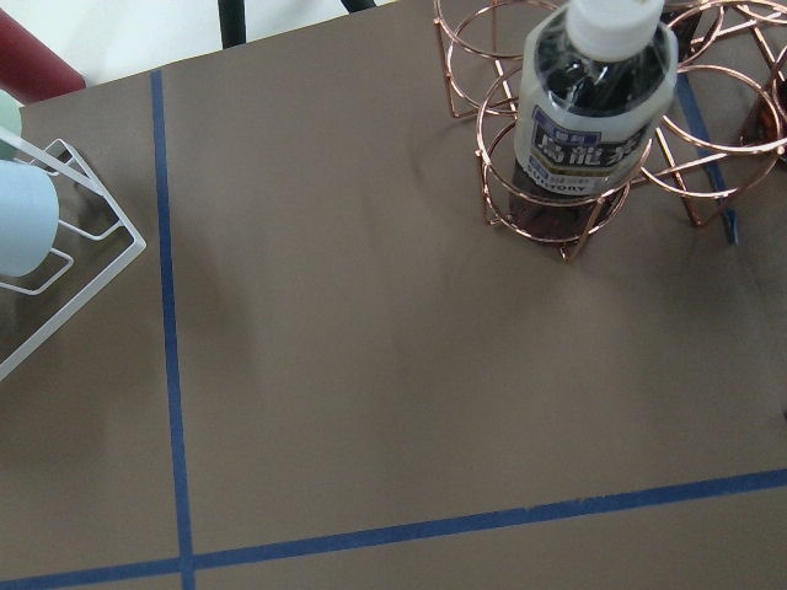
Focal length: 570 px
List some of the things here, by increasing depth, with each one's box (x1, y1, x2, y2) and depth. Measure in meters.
- clear plastic bottle: [512, 0, 678, 238]; 0.212 m
- light blue cup: [0, 160, 59, 277]; 0.354 m
- copper wire rack: [434, 0, 787, 262]; 0.383 m
- green cup: [0, 91, 22, 160]; 0.388 m
- white wire rack: [0, 127, 146, 381]; 0.488 m
- red cylindrical object: [0, 10, 85, 103]; 0.586 m

